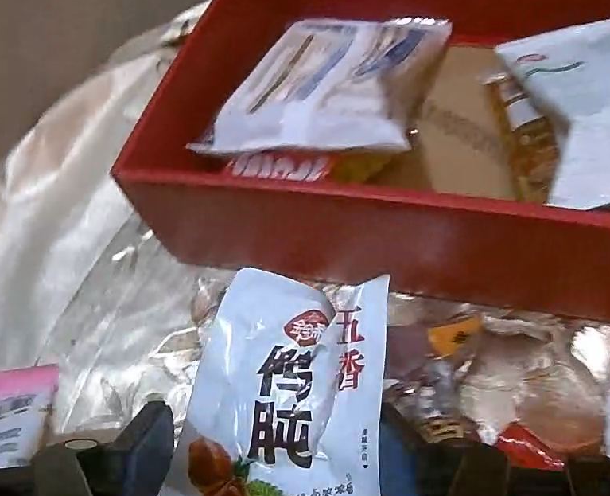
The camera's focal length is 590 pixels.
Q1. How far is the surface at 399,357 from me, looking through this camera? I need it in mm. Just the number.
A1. 238

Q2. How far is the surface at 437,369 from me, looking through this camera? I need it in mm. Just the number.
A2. 231

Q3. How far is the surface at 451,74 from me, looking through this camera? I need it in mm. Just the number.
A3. 326

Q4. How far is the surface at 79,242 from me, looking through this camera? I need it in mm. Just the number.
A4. 321

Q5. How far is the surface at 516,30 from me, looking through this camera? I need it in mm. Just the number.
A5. 323

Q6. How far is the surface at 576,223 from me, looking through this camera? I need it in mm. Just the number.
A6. 183

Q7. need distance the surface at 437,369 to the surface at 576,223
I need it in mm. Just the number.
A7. 83

